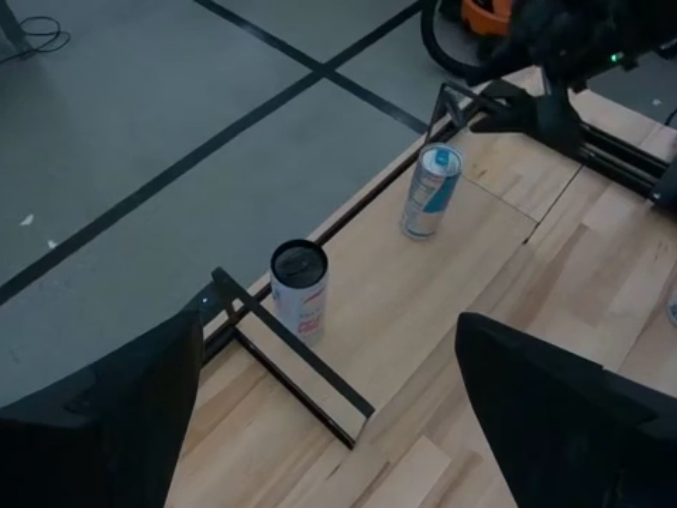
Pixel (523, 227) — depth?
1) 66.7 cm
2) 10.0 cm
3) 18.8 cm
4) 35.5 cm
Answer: 1
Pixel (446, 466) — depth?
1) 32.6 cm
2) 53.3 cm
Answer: 2
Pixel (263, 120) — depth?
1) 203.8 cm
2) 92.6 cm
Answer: 1
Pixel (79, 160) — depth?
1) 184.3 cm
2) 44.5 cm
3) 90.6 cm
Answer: 1
